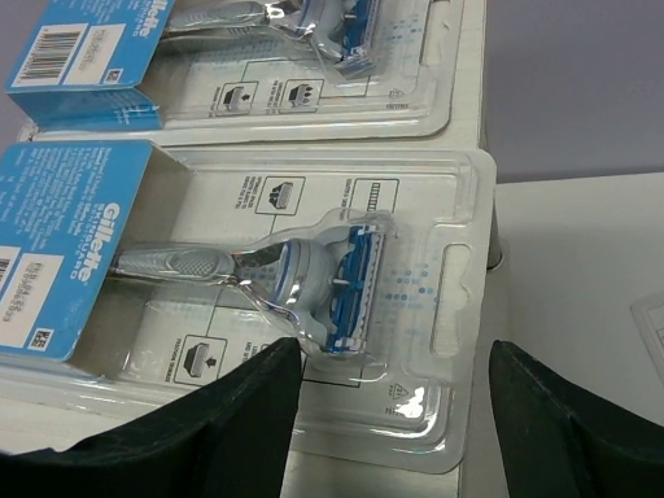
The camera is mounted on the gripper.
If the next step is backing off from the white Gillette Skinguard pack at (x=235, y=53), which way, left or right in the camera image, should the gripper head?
right
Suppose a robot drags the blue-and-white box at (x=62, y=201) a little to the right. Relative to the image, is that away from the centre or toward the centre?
toward the centre
